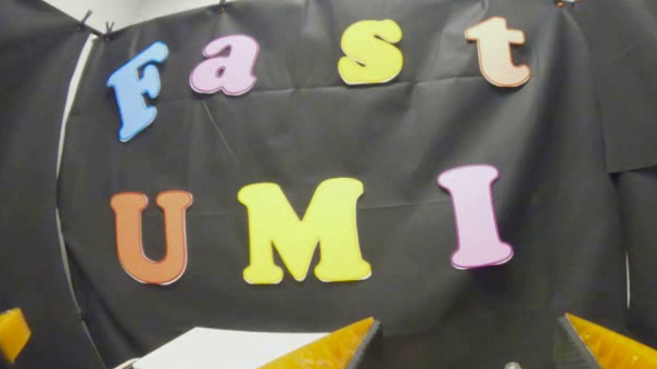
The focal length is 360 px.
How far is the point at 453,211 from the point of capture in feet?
2.88

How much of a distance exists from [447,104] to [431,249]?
1.508 feet

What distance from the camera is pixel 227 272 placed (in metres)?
0.98

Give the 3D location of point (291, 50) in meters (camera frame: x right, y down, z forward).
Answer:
(-0.146, -0.468, 1.032)

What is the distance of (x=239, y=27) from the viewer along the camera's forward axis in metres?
1.05

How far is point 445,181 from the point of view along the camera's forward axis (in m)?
0.89

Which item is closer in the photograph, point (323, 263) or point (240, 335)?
point (240, 335)

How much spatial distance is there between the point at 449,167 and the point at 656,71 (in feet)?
2.15

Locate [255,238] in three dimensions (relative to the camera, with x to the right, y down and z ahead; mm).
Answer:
(-216, 168, 979)

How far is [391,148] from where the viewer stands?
0.96 meters

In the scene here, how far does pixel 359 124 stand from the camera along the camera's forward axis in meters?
0.97

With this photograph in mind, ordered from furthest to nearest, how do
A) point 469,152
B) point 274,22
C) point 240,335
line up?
point 274,22 → point 469,152 → point 240,335

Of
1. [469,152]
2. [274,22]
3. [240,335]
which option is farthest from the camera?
[274,22]

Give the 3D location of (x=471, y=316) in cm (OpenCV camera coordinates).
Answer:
(36.8, 41.9, 83.5)

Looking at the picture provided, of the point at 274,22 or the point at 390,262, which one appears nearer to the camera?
the point at 390,262

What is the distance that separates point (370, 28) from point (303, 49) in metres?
0.22

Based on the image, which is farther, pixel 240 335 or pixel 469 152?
pixel 469 152

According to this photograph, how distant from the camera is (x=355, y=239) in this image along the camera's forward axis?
0.93 meters

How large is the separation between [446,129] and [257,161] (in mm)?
547

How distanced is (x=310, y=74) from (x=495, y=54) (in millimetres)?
577

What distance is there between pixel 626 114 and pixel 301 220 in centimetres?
97.9

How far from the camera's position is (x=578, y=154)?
0.80 metres

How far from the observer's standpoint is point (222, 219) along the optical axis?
3.264 ft
